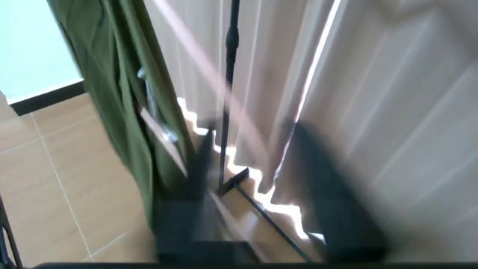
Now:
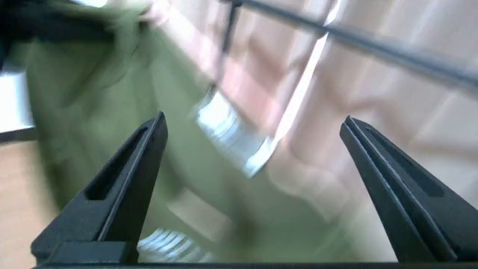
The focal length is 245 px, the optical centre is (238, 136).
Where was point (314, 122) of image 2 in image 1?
[352, 43]
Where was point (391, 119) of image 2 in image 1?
[456, 23]
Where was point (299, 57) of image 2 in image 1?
out of view
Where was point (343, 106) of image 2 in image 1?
[390, 16]
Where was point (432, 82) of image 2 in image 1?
out of view
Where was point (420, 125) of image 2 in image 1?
out of view
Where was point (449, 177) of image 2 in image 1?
out of view
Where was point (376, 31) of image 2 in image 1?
out of view
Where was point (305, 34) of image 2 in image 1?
out of view
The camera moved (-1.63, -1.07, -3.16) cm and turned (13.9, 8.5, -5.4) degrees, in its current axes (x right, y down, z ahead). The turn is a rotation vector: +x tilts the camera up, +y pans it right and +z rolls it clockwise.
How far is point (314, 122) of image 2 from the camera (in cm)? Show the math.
Same point in image 1: (352, 43)
Lens distortion: small
With the camera's turn undone = (352, 43) rotated by (-13.9, -8.5, 5.4) degrees = (310, 118)
Parallax in x = 310 − 314 = -4 px, too small to triangulate
Depth ≈ 62.5 cm
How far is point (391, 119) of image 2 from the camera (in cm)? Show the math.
Same point in image 1: (456, 23)
Lens distortion: small
With the camera's turn undone = (456, 23) rotated by (-13.9, -8.5, 5.4) degrees = (393, 112)
Parallax in y = 112 − 119 = -7 px, too small to triangulate
Depth ≈ 50.1 cm
